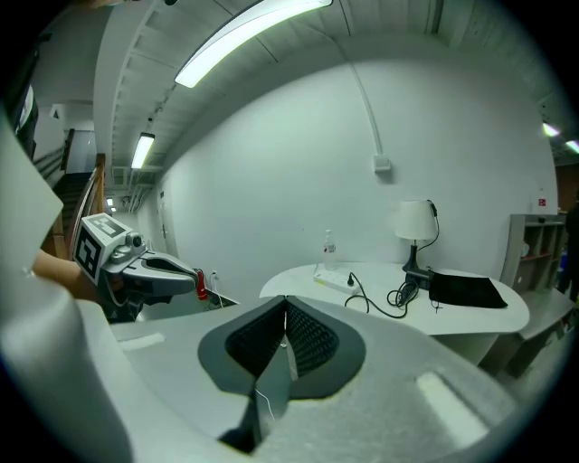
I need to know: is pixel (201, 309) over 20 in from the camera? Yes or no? yes
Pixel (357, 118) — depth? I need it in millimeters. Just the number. 634
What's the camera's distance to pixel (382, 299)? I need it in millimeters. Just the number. 412
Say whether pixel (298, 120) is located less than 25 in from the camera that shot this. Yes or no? no
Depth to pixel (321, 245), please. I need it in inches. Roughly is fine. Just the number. 35
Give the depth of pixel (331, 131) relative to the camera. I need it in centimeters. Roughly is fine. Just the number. 73
